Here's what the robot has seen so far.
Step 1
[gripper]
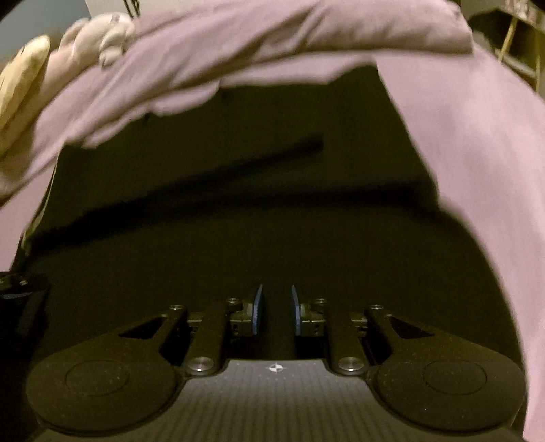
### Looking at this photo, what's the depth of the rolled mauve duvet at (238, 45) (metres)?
It's 0.395 m away.

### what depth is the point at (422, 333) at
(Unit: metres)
It's about 0.069 m away.

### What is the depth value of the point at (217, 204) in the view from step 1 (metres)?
It's roughly 0.216 m from the lens.

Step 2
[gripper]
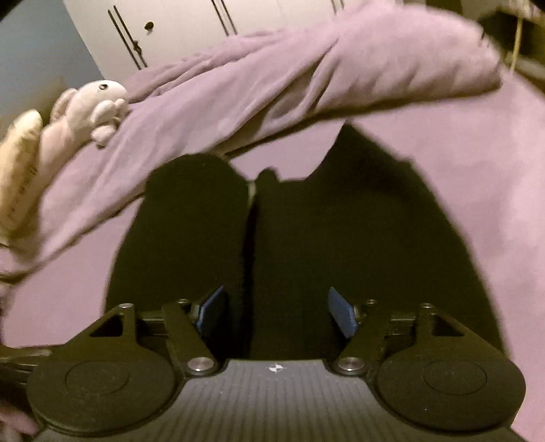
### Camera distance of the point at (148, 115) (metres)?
Roughly 0.433 m from the viewpoint.

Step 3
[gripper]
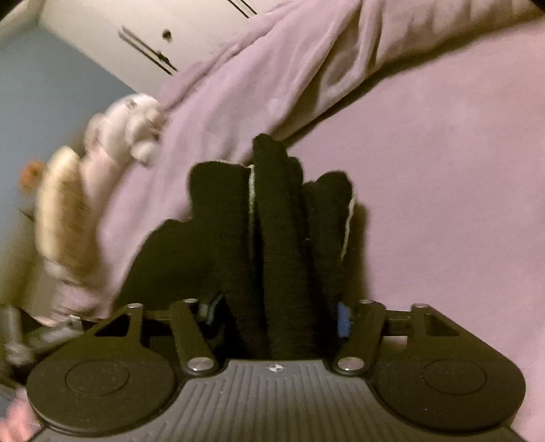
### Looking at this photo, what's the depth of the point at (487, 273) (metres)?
The depth is 0.115 m.

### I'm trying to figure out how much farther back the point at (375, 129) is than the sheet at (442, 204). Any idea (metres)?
The point at (375, 129) is 0.093 m farther back.

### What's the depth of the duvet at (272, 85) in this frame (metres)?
The depth is 0.317 m.

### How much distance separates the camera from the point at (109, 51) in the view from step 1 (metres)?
Its depth is about 0.404 m.

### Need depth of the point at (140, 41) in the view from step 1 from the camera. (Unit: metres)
Close to 0.429 m.

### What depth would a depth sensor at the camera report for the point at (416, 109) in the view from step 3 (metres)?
About 0.220 m from the camera.

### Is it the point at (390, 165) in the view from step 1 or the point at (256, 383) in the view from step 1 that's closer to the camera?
Pretty sure it's the point at (256, 383) in the view from step 1.

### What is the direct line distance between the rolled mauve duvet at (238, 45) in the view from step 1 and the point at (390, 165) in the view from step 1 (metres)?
It comes to 0.399 m.

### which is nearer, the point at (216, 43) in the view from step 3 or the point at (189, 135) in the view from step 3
Going with the point at (189, 135) in the view from step 3.

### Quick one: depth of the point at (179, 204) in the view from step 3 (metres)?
About 0.430 m from the camera.

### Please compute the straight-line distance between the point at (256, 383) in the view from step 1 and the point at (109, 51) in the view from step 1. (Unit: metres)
I'd say 0.723 m.

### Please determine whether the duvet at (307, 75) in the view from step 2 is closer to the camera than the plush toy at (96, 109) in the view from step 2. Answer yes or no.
yes

